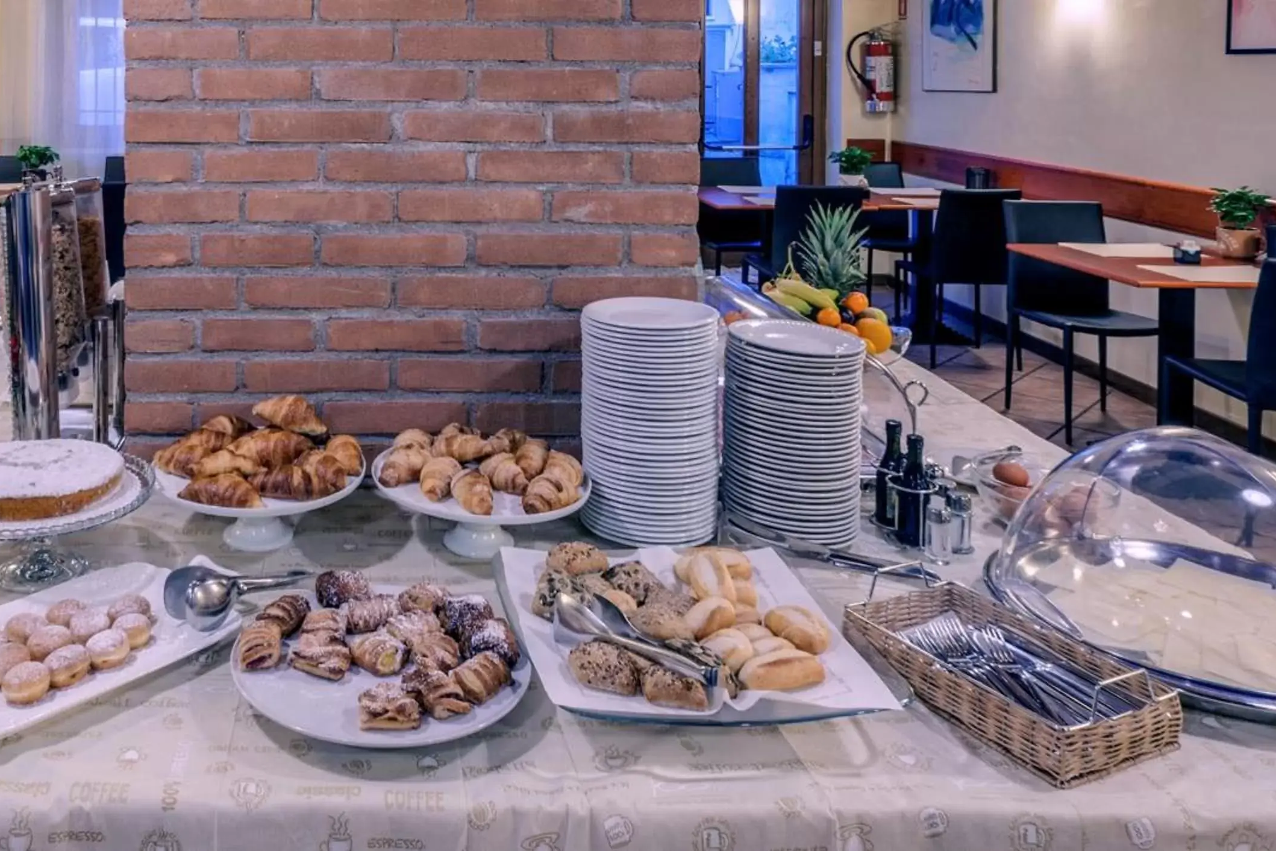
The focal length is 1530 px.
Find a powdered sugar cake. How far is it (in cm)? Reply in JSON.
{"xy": [32, 479], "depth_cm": 190.8}
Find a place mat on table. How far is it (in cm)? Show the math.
Position in the image: (1208, 273)
Edge pixels: (1140, 268), (1257, 275)
Apparent size = sqrt((1257 - 1140)^2 + (275 - 268)^2) = 117 px
Actual size ≈ 37.2 cm
Depth = focal length * actual size / apparent size = 1530 * 37.2 / 117 = 486.5 cm
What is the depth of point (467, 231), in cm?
235.4
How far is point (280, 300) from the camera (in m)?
2.358
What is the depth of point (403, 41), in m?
2.296
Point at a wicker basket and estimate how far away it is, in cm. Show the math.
Position in the image: (1004, 712)
Edge pixels: (845, 611), (1167, 752)
Apparent size = sqrt((1167 - 845)^2 + (752 - 611)^2) = 352 px
Actual size ≈ 35.9 cm
Depth = focal length * actual size / apparent size = 1530 * 35.9 / 352 = 156.0 cm
